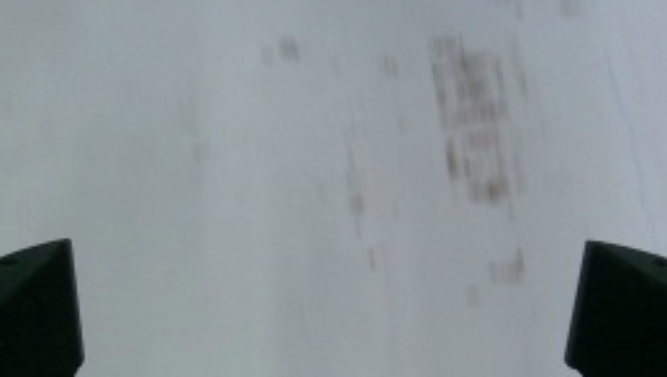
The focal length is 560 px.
[INFO] point <260, 32> depth from viewpoint (inches): 9.7
[INFO] point <337, 370> depth from viewpoint (inches): 8.2
[INFO] point <583, 321> depth from viewpoint (inches): 3.9
[INFO] point <155, 347> depth from viewpoint (inches): 8.0
[INFO] point <629, 237> depth from viewpoint (inches): 9.2
[INFO] point <311, 16> depth from viewpoint (inches): 9.9
[INFO] point <629, 237> → point <337, 370> length (inches): 5.0
[INFO] point <126, 19> z-depth (inches): 9.6
